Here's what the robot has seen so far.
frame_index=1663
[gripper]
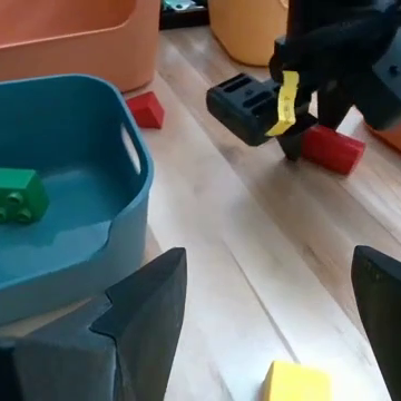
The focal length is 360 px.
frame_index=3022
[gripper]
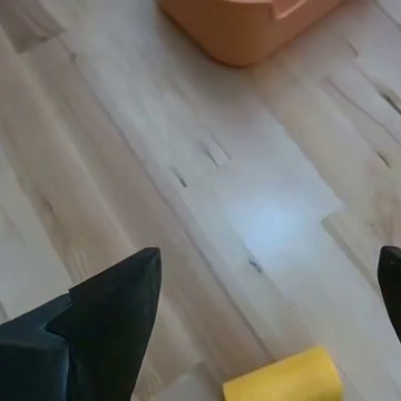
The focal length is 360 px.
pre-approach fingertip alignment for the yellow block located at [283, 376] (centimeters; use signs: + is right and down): [1.6, 9.9]
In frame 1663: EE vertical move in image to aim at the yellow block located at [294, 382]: down
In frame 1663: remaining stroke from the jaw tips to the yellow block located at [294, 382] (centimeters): 3.5
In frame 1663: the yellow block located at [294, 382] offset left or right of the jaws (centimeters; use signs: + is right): 1.8
